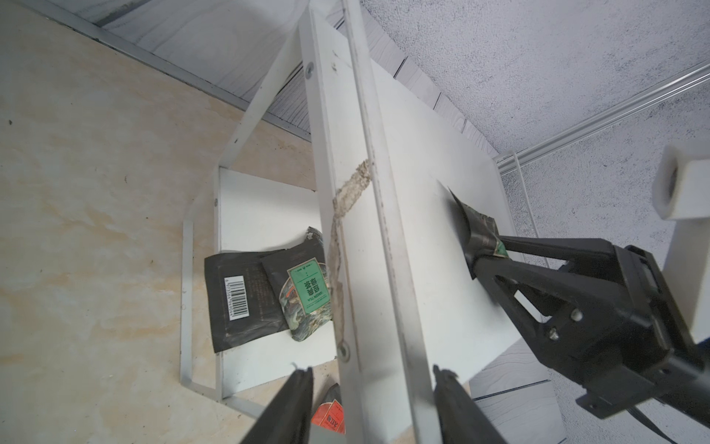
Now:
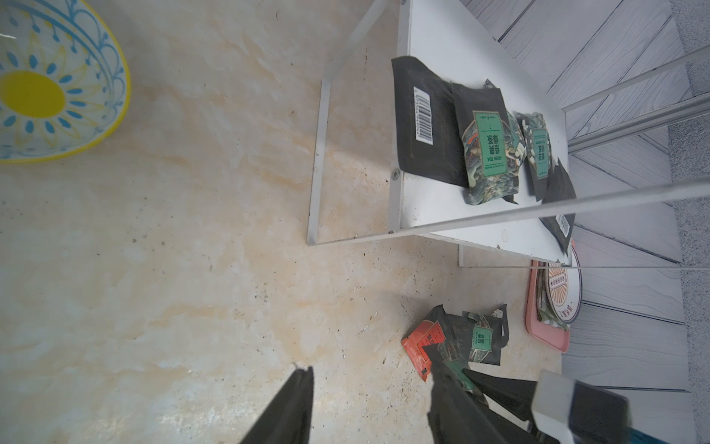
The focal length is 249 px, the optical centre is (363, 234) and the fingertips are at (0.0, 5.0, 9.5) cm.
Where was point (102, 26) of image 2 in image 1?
out of view
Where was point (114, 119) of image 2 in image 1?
out of view
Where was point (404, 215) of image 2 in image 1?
[225, 385]
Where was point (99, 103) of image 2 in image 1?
out of view
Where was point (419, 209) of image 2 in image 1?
[242, 371]
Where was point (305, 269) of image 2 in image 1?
[181, 408]
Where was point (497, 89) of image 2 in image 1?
[314, 237]
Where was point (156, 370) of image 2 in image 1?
out of view
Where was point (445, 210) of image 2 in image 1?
[272, 358]
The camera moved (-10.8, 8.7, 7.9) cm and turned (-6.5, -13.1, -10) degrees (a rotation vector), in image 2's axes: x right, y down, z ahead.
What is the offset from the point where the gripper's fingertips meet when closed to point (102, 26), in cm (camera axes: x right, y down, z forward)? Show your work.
Match in image 1: out of view, so can't triangulate
Estimated depth ≈ 16.6 cm
Right of the camera ≈ -17.4 cm
Down from the camera ≈ -13.0 cm
Offset = (right, down, depth) − fingertips = (-17.4, -13.0, 16.6) − (0.0, 5.0, 9.5) = (-17.4, -18.0, 7.1) cm
Would the fingertips close on that exact spot? no
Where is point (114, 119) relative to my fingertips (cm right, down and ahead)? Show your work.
Match in image 1: out of view, so can't triangulate
Estimated depth ≈ 16.7 cm
Right of the camera ≈ -16.8 cm
Down from the camera ≈ -7.3 cm
Offset = (right, down, depth) − fingertips = (-16.8, -7.3, 16.7) − (0.0, 5.0, 9.5) = (-16.8, -12.3, 7.2) cm
Would the fingertips close on that exact spot? no
